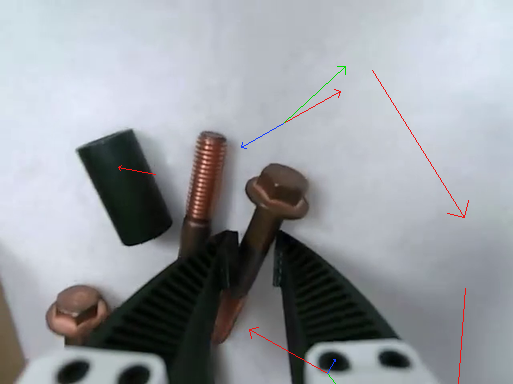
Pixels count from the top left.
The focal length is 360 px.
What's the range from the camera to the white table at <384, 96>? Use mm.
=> 113 mm
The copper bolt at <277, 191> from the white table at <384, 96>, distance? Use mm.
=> 45 mm
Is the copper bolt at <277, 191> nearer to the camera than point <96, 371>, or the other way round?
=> point <96, 371>
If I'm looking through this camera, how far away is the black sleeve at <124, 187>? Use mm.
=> 113 mm
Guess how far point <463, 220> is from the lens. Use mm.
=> 123 mm
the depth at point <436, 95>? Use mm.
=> 111 mm
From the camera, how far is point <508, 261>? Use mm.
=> 127 mm
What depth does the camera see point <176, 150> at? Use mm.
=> 125 mm
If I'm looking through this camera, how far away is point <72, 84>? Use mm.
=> 121 mm
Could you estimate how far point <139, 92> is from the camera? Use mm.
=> 120 mm
